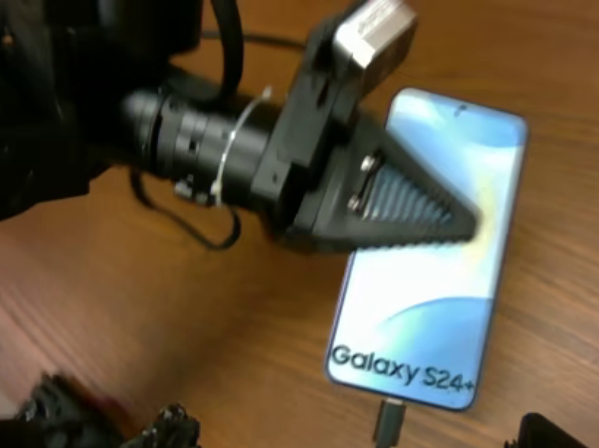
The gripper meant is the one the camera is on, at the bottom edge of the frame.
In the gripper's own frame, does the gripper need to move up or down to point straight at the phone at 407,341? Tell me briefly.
It's down.

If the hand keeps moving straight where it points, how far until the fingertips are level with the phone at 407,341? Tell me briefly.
Still 115 mm.

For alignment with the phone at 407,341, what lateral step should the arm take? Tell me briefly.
20 mm right, roughly.

